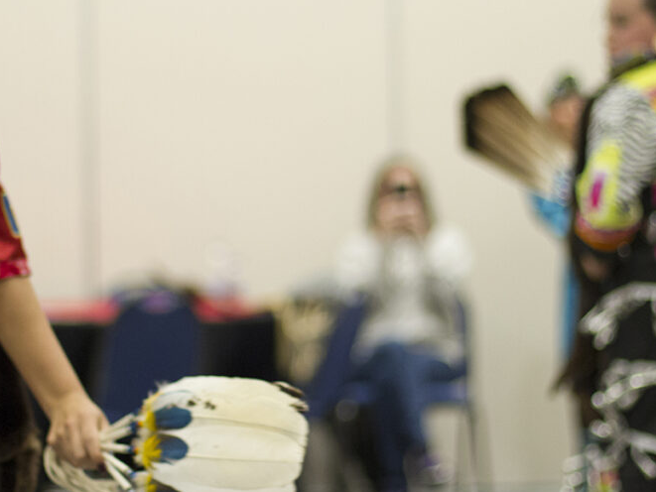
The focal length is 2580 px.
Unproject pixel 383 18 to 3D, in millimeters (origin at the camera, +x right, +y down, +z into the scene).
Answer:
(230, -944, 10723)

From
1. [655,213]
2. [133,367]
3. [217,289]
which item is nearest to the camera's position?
[655,213]

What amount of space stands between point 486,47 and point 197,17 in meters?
1.25

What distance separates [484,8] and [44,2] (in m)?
1.96

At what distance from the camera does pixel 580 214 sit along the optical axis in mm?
4915

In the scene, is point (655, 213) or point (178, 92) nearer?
point (655, 213)

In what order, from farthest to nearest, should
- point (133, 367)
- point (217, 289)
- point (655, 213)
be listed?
point (217, 289) → point (133, 367) → point (655, 213)

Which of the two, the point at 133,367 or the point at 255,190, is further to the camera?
the point at 255,190

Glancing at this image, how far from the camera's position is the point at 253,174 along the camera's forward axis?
1049 centimetres

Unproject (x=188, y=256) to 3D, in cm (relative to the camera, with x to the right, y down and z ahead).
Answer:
(-56, 4, 1033)

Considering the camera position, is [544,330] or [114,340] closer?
[114,340]

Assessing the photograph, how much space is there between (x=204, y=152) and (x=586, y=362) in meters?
5.40

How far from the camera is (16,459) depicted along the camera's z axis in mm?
2960

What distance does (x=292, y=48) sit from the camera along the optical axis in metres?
10.6

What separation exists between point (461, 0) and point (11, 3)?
2059 millimetres

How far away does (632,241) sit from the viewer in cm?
490

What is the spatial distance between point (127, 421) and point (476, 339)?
819 cm

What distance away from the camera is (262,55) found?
1054 centimetres

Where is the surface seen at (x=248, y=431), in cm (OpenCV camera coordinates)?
(-8, 19, 259)

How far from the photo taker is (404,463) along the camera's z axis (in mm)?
9442

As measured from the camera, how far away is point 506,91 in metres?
5.99

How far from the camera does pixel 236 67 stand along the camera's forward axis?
10.5 meters

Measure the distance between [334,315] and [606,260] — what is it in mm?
3824
